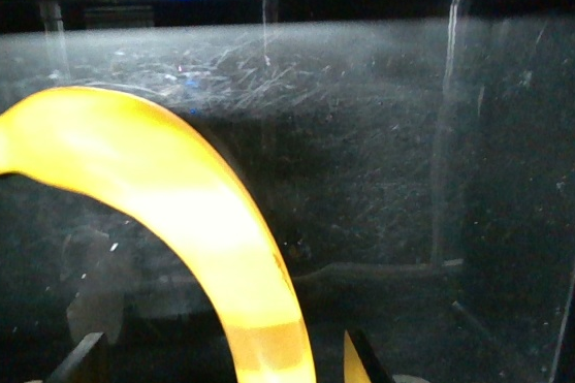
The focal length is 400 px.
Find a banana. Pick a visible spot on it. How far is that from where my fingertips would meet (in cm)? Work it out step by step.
Where the fingertips would meet: pixel (228, 339), depth ≈ 16.4 cm
Banana: pixel (104, 145), depth ≈ 13.0 cm
Ahead = object depth - fingertip depth = 13.0 - 16.4 = -3.4 cm
Right of the fingertips ≈ -3.8 cm
Down from the fingertips ≈ -7.6 cm
Straight-line distance = sqrt(ahead^2 + right^2 + down^2) = sqrt((-3.4)^2 + (-3.8)^2 + (-7.6)^2) = 9.2 cm
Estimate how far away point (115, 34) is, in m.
0.151
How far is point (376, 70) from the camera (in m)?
0.166
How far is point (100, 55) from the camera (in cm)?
15.3
